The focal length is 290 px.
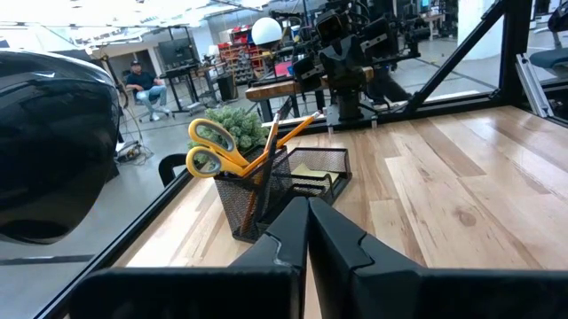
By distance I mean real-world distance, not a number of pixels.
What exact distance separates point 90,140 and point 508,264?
0.370 meters

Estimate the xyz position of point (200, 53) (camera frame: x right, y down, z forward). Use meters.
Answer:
(-1.380, -1.746, 4.592)

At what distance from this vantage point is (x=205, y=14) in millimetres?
4416

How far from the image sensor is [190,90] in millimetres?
4774

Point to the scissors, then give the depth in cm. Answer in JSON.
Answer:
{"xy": [217, 151], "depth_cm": 35.6}

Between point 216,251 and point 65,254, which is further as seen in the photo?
point 65,254

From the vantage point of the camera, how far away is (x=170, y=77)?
4.645m

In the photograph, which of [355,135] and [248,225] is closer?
[248,225]

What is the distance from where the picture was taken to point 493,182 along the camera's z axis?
396 millimetres

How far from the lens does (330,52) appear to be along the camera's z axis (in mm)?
537

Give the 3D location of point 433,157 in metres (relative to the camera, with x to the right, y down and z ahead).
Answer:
(0.257, -0.009, 0.500)

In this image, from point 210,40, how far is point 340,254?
5037 mm

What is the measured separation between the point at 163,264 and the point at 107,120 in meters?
0.259

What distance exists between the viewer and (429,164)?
0.479 m

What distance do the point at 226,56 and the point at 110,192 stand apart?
2719mm

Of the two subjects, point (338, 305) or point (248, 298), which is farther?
point (338, 305)

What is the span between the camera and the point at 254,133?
0.522 metres

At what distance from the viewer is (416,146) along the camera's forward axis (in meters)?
0.555
